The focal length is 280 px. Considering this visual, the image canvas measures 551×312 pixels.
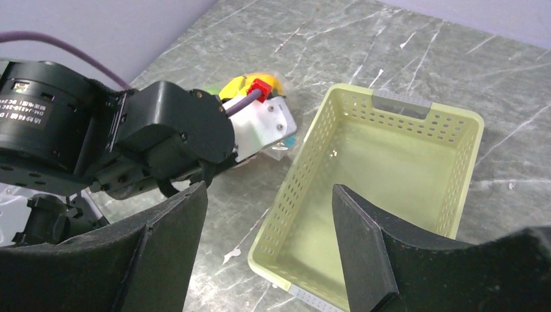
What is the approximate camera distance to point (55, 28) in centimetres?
55.6

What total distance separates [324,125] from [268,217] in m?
0.174

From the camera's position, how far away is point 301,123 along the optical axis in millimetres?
520

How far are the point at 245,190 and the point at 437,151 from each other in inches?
12.38

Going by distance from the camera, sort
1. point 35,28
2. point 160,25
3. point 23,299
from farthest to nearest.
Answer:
1. point 160,25
2. point 35,28
3. point 23,299

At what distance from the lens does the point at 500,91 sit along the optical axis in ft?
1.475

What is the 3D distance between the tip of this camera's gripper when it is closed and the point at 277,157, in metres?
0.351

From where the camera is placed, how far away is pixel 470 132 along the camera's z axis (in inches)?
14.56

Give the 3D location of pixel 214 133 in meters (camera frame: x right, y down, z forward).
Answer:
(-0.048, -0.015, 0.205)

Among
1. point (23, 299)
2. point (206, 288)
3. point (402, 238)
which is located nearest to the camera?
point (23, 299)

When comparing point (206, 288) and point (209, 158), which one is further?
point (206, 288)

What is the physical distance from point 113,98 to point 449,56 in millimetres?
537

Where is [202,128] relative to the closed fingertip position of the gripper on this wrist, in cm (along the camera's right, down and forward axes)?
(-4.9, -3.7, 4.8)

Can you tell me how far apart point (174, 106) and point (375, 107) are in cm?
32.9

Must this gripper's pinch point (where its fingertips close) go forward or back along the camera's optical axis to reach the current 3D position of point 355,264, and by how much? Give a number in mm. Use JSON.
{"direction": "back", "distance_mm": 45}

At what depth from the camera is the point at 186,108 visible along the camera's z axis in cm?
19.0

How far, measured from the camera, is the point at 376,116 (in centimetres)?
44.4

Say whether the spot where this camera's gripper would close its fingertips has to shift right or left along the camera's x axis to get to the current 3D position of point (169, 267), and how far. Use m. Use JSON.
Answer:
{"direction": "left", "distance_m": 0.034}

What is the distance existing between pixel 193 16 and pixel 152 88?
67.0 cm

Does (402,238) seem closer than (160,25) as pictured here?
Yes

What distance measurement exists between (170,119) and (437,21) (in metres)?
0.578

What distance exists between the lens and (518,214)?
37.0 centimetres

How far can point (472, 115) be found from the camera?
358mm

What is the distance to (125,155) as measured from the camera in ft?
0.642

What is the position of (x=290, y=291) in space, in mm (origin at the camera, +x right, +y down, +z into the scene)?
(11, 157, 323)

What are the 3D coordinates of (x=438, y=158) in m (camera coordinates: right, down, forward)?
(0.240, 0.006, 0.426)
